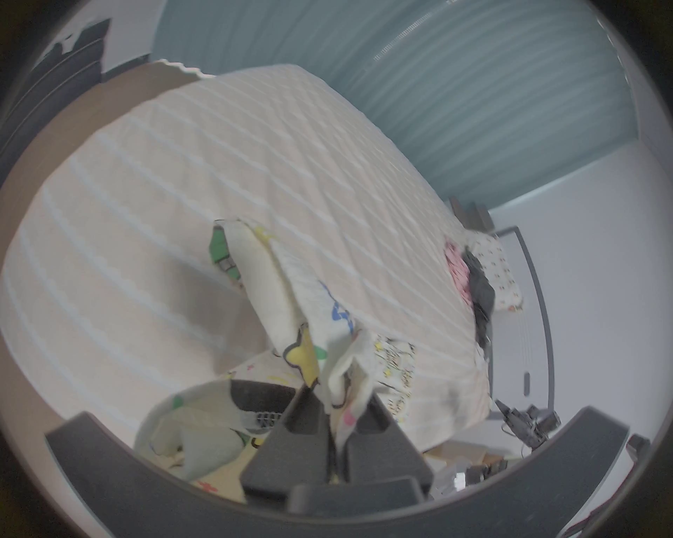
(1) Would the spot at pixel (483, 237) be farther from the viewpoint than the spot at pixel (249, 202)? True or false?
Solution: true
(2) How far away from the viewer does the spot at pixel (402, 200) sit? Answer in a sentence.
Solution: The range from the camera to the spot at pixel (402, 200) is 70.5 cm.
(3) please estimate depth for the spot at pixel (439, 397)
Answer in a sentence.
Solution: The camera is separated from the spot at pixel (439, 397) by 47.7 cm.
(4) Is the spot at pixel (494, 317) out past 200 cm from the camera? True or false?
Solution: false
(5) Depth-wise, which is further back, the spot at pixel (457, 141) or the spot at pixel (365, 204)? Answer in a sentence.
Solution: Of the spot at pixel (457, 141) and the spot at pixel (365, 204), the more remote from the camera is the spot at pixel (457, 141).
